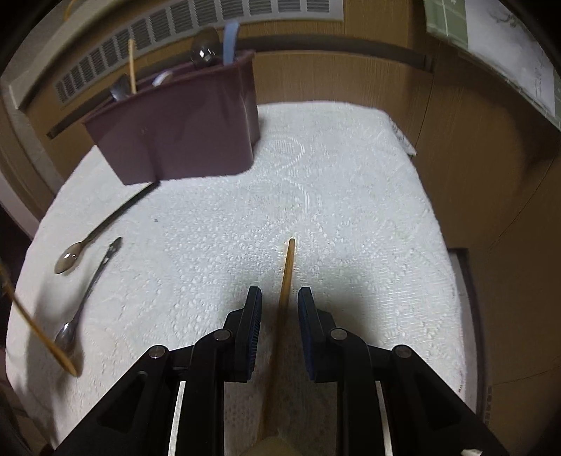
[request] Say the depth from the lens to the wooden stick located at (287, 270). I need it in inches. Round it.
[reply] It's 5 inches away.
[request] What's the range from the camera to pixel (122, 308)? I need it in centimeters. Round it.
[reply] It's 13 centimeters away.
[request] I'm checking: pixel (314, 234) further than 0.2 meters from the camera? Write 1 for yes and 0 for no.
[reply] 0
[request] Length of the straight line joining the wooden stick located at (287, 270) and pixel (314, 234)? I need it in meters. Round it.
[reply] Around 0.03 meters.
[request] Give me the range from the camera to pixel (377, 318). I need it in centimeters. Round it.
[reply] Its depth is about 11 centimeters.
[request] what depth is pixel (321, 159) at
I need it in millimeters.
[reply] That's 198 millimeters.
